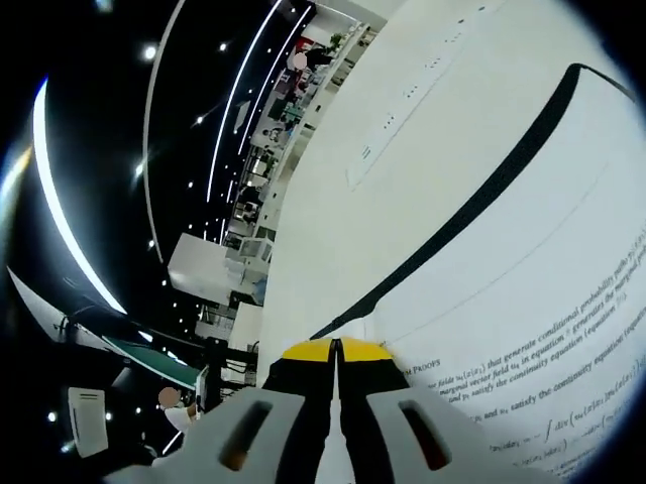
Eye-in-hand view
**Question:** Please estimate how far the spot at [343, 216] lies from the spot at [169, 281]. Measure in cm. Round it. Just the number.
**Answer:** 525

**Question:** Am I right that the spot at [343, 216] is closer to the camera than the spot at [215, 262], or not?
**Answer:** Yep.

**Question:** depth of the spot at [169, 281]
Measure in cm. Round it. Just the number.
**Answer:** 381

